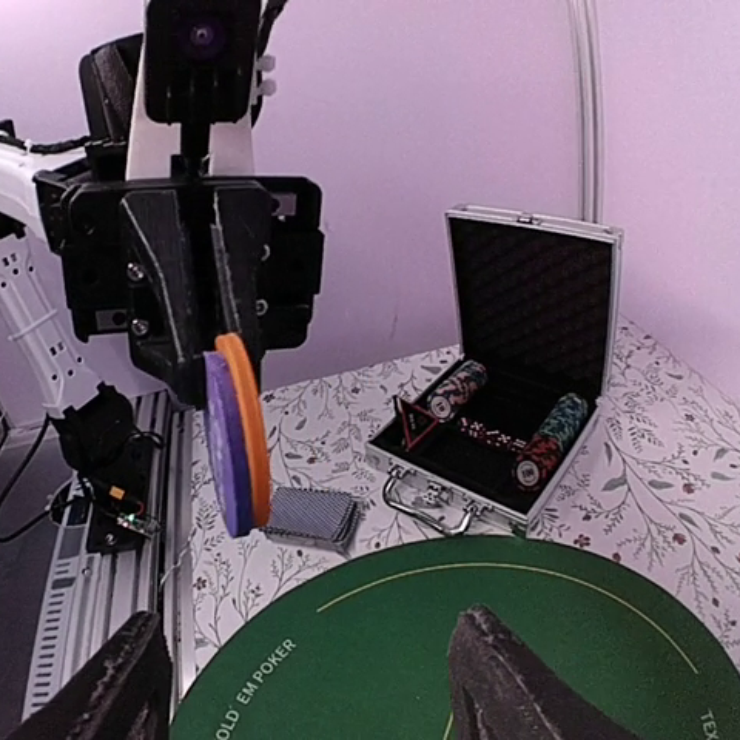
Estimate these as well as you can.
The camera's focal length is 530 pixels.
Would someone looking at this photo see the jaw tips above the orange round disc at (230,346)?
no
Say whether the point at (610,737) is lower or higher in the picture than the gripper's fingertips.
lower
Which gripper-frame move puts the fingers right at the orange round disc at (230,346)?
left by 0.7 in, then up by 1.7 in, then forward by 1.7 in
